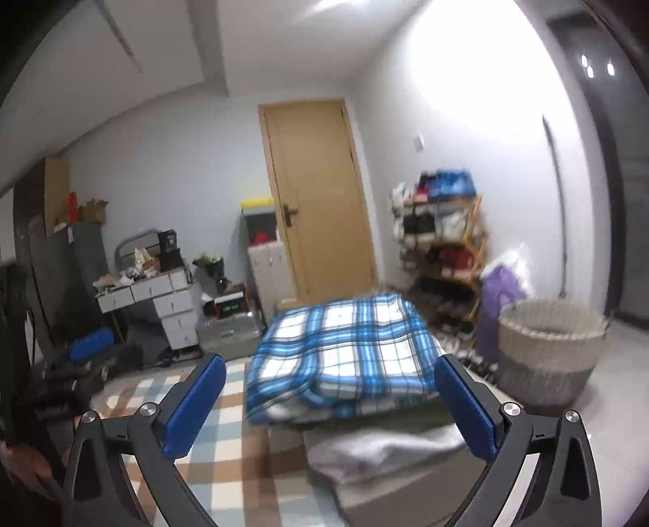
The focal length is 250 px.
Query: How far does the camera sit from pixel column 216, row 99?
Result: Roughly 1.82 meters.
Query: Given pixel column 189, row 341 and pixel column 235, row 385, return the one closer to the camera.
Result: Pixel column 235, row 385.
Query: Can you tell if pixel column 230, row 449 is closer to the camera than pixel column 267, row 314?
Result: Yes.
Query: So is pixel column 322, row 219 further from the camera than 1.2 meters, would you say?
Result: Yes.
Query: Please report the distance between the lens and pixel column 322, row 119.
Result: Roughly 2.22 meters.
Query: If you stretched a string from pixel column 322, row 119 straight to pixel column 267, row 314, how long would it be?
Result: Roughly 2.01 meters.
